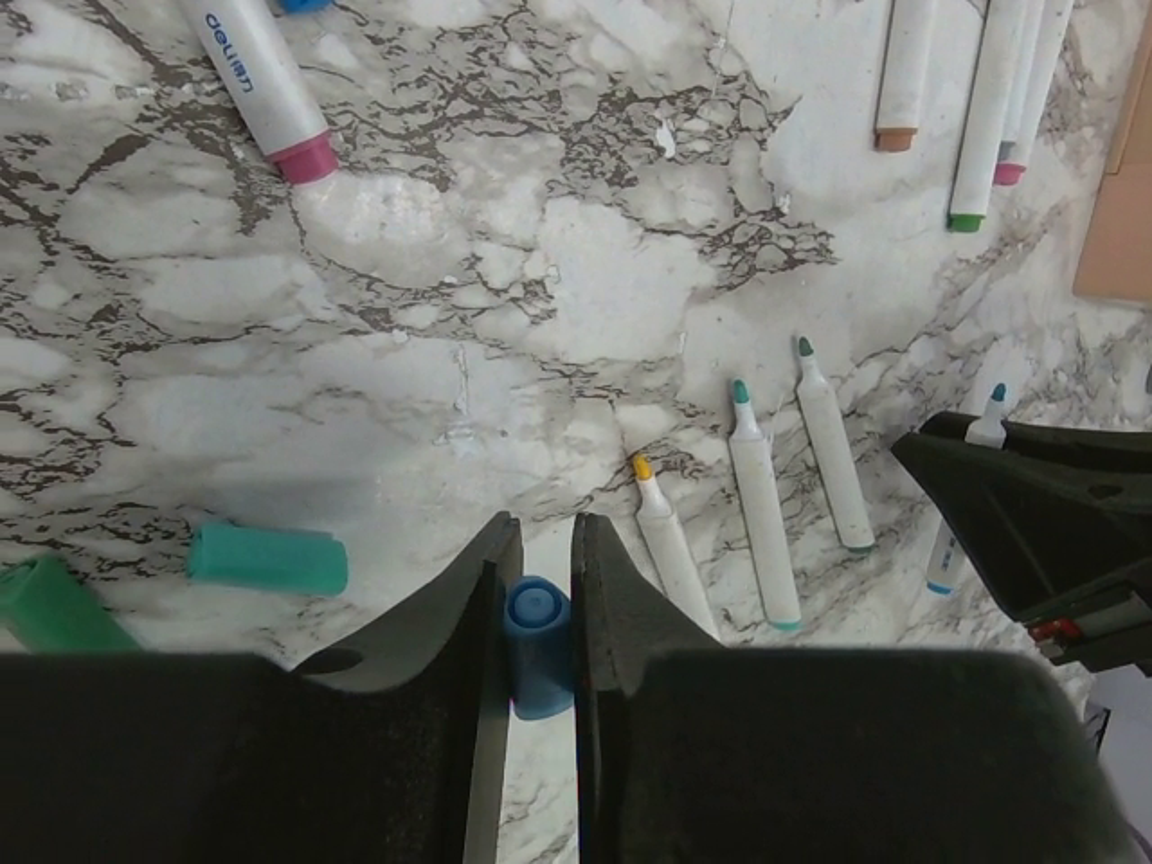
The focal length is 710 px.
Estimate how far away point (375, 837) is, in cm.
5.2
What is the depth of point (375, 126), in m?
0.143
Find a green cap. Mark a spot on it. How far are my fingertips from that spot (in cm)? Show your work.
Where the fingertips would meet: pixel (548, 529), depth ≈ 14.9 cm
Green cap: pixel (301, 562), depth ≈ 14.9 cm
Forward = object depth - fingertip depth = 14.9 - 14.9 = 0.0 cm
Right of the fingertips ≈ -5.3 cm
Down from the fingertips ≈ 0.7 cm
Straight-line distance = √(forward² + right² + down²) = √(0.0² + (-5.3)² + 0.7²) = 5.3 cm
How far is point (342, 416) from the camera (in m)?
0.155
